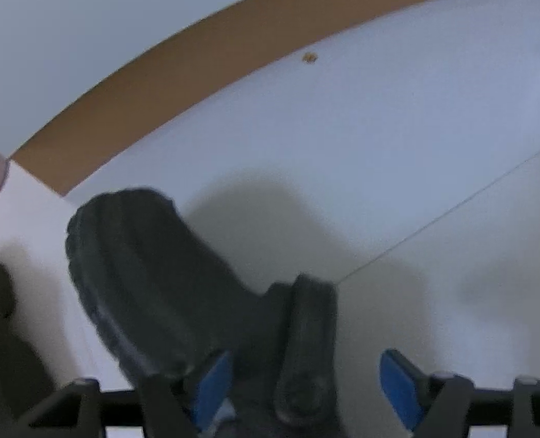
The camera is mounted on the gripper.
Question: I'm trying to figure out how much farther back the heel strap seen at (307, 354) is than the spot at pixel (445, 410). Any idea in millimetres?
Answer: About 77 mm

Question: Find the depth of the brown skirting board seen at (256, 22). [millimetres]
Answer: About 306 mm

Question: How much farther than the spot at pixel (54, 9) is the spot at pixel (53, 72) from the camera in millimetres?
Answer: About 39 mm

Question: If I'm looking through this camera, how far away is the pale grey floor seen at (411, 135) in millimetres?
Answer: About 292 mm

Question: Estimate how far from the lens the spot at pixel (80, 142) is. [millimetres]
Answer: About 322 mm

Question: How far does the spot at pixel (399, 257) lie from the point of view of this shot in millimetres?
Answer: About 254 mm

